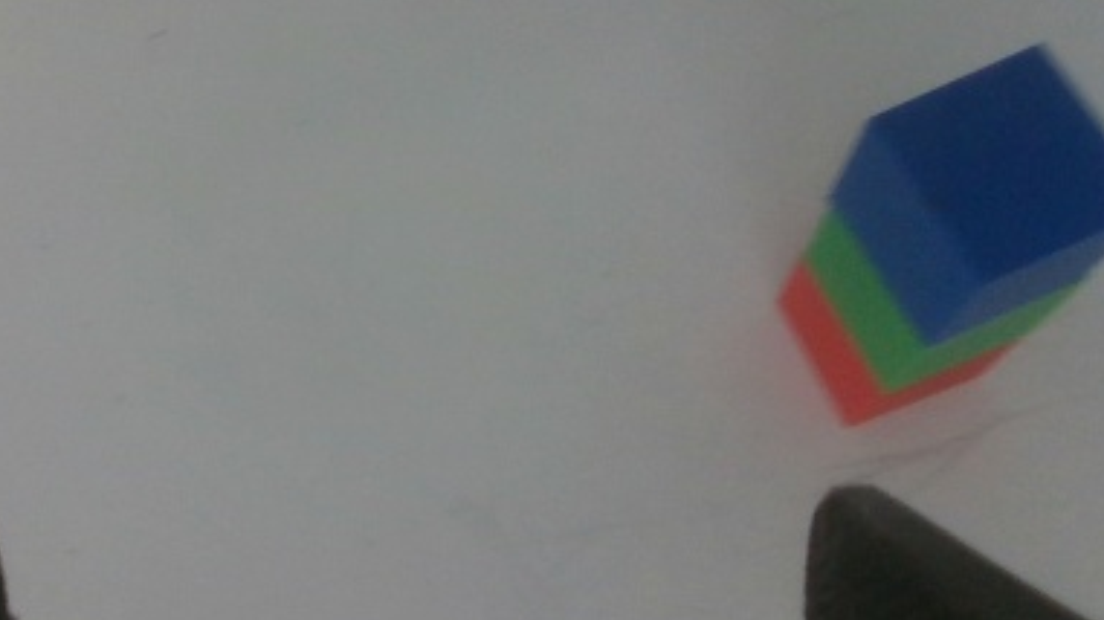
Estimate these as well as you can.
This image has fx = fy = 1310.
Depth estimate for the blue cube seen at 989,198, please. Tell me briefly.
The distance between the lens and the blue cube seen at 989,198 is 32.1 centimeters.

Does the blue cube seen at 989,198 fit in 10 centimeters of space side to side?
yes

